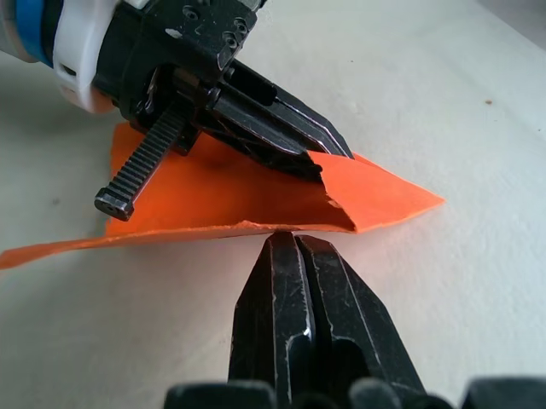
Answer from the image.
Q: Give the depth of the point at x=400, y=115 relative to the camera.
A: The depth is 17.9 cm.
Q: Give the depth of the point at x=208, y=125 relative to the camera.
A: The depth is 13.6 cm.
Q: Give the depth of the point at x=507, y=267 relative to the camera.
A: The depth is 13.7 cm.
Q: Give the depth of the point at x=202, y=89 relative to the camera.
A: The depth is 11.9 cm.
